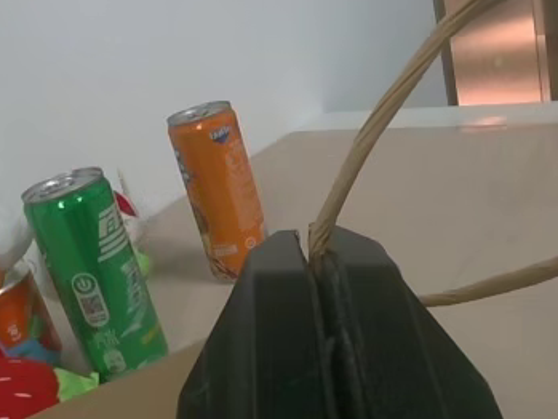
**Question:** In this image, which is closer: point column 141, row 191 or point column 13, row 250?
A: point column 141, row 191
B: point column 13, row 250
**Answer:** B

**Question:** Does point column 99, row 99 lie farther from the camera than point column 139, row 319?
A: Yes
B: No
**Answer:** A

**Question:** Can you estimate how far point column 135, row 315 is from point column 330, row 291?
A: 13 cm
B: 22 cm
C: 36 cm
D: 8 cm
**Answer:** C

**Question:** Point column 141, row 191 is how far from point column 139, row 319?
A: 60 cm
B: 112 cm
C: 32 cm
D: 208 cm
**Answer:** C

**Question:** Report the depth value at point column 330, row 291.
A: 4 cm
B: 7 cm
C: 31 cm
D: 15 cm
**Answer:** B

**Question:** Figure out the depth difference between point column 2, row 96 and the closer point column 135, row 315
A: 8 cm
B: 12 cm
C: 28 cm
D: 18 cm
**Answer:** D

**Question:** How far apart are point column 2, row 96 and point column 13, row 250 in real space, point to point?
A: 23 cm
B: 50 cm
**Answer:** A

